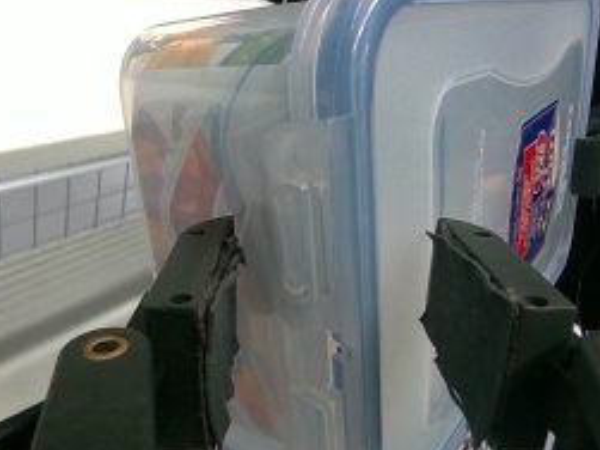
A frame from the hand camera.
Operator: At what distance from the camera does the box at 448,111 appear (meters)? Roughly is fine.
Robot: Maybe 0.13 meters.
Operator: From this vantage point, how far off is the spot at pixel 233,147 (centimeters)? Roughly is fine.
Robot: Estimated at 12 centimeters.
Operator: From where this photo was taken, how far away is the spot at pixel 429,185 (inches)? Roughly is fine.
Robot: Estimated at 5 inches.
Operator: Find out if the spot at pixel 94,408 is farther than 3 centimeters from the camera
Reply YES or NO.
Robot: YES
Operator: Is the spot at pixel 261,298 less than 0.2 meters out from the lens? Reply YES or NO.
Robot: YES
